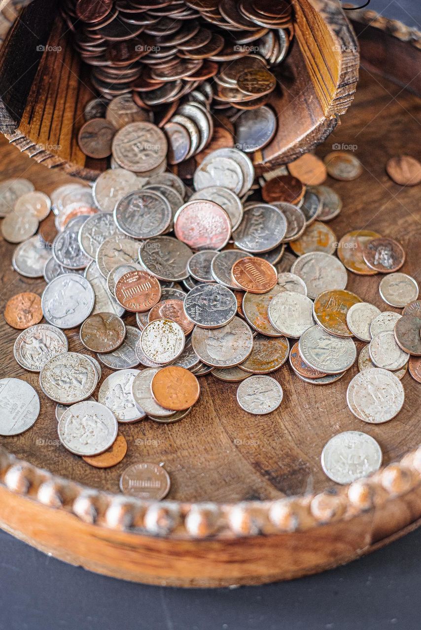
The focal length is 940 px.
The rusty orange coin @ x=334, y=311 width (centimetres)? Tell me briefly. Roughly 2.1 cm.
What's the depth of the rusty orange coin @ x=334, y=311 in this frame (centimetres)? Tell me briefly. Approximately 39.8 cm.
